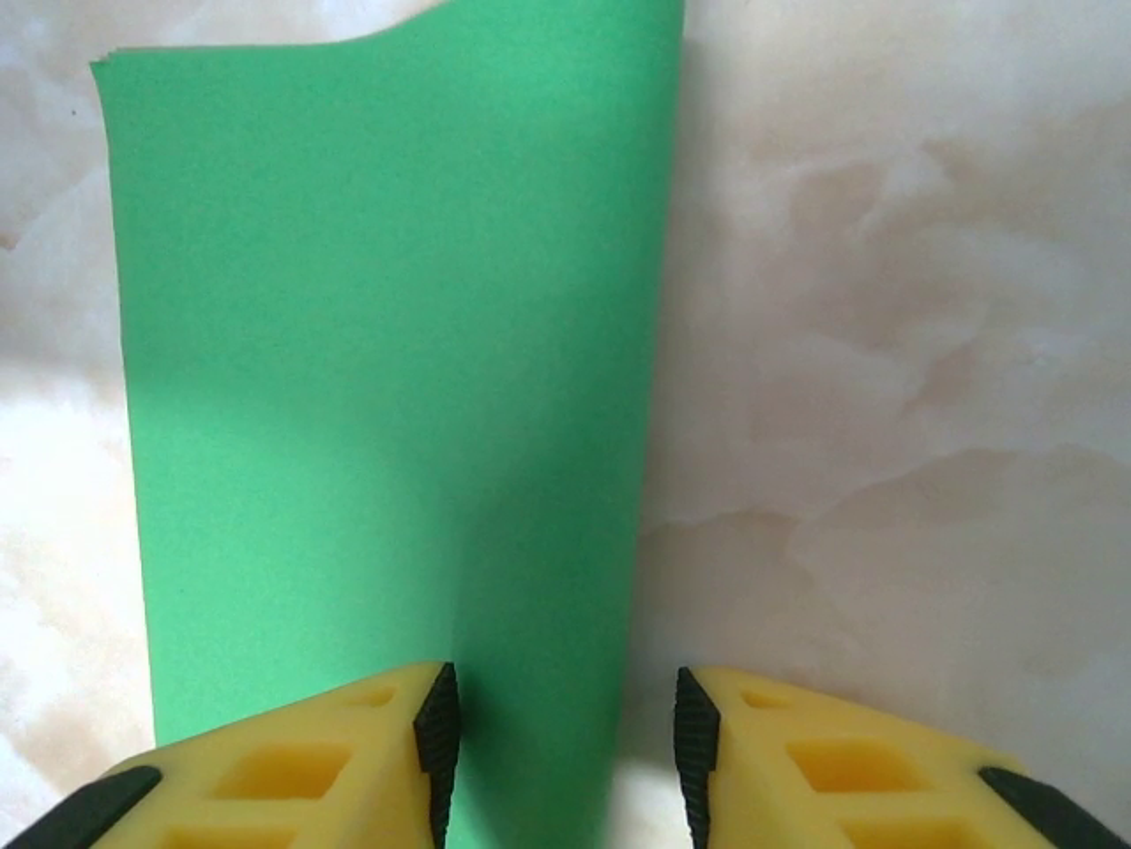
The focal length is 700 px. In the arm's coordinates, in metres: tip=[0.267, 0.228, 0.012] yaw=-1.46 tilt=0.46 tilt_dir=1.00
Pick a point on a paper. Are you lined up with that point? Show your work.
Paper: pixel (391, 354)
Spot straight below the gripper: (574, 689)
Offset right in the image ≈ -0.027 m
Offset up in the image ≈ 0.045 m
Image right, in the arm's axes = (cos(yaw), sin(yaw)) = (cos(-1.46), sin(-1.46)) = (0.111, -0.994)
Image up, in the arm's axes = (-sin(yaw), cos(yaw)) = (0.994, 0.111)
Move = offset right × image right + offset up × image up = -0.027 × (0.111, -0.994) + 0.045 × (0.994, 0.111) = (0.042, 0.032) m
Goal = tip + move = (0.267, 0.228) + (0.042, 0.032) = (0.309, 0.260) m
Length of the move = √(0.042² + 0.032²) = 0.053 m
Lined up (within 0.02 m)? 0.053 ≥ 0.02, so no
